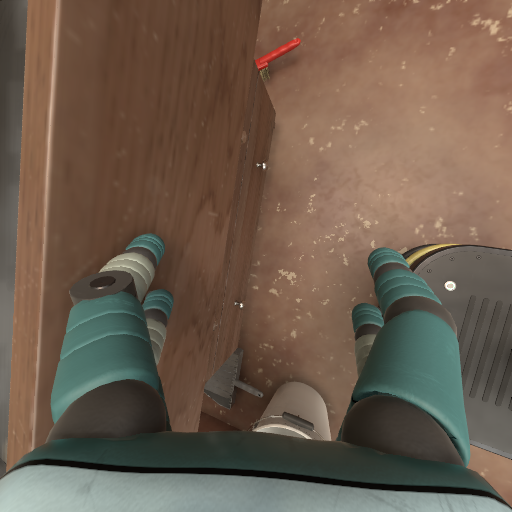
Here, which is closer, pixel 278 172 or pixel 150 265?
pixel 150 265

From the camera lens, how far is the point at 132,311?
0.205ft

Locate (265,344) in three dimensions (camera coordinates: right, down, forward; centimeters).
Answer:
(3.9, 36.2, 87.8)

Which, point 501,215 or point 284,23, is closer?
point 501,215

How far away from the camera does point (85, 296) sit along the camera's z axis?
64mm

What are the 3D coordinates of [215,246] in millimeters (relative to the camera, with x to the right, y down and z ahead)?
(-39, -9, 206)

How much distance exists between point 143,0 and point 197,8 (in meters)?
0.05

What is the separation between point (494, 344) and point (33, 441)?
70.5 cm

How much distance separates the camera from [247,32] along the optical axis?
0.614ft

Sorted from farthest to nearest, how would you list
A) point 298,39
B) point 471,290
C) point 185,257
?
point 298,39 → point 471,290 → point 185,257

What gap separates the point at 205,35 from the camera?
14.0cm

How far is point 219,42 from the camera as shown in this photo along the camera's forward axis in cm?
15.5

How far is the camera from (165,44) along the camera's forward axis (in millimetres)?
114

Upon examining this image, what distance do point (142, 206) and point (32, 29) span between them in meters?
0.07

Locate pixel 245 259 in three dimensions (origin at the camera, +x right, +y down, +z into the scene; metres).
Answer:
(-0.036, 0.012, 0.736)

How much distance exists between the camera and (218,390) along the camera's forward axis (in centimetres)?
95.7

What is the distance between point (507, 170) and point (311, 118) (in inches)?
23.65

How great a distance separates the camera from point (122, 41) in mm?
94

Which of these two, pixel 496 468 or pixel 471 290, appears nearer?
pixel 471 290

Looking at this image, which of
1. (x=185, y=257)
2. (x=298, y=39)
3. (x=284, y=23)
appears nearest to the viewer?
(x=185, y=257)

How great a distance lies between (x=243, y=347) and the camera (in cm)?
91.1

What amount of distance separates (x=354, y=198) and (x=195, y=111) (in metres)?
0.72

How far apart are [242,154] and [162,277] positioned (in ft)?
1.66
